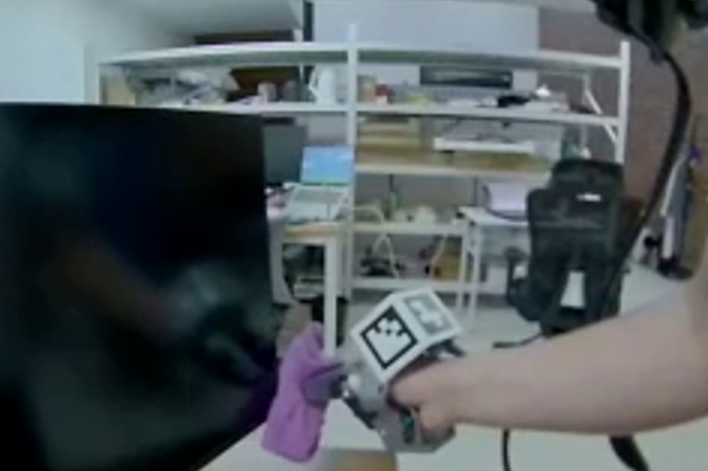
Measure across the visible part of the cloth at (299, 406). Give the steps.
Actual size ≈ 16.6 cm
Opposite edges: (287, 456), (319, 328)
Apparent size = √((319 − 287)² + (456 − 328)²) = 132 px
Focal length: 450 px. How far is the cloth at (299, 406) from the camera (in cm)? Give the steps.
Depth = focal length × actual size / apparent size = 450 × 16.6 / 132 = 56.6 cm
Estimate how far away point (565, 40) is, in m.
3.79
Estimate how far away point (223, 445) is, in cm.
45.2
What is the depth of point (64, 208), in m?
0.30
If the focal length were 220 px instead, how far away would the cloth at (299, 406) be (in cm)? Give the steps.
Depth = focal length × actual size / apparent size = 220 × 16.6 / 132 = 27.7 cm
